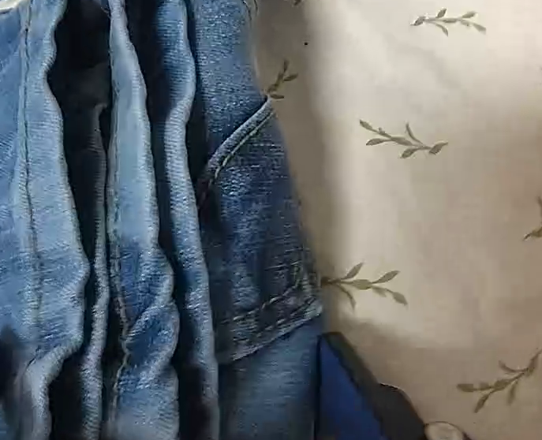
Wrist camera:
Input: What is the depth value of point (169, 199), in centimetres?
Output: 10.5 centimetres.
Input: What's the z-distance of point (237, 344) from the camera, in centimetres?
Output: 10.7 centimetres.
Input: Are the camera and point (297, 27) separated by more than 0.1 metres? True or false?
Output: True.
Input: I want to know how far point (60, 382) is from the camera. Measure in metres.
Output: 0.092 metres.
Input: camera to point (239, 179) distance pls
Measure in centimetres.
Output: 11.4 centimetres.
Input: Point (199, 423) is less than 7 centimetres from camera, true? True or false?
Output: False.
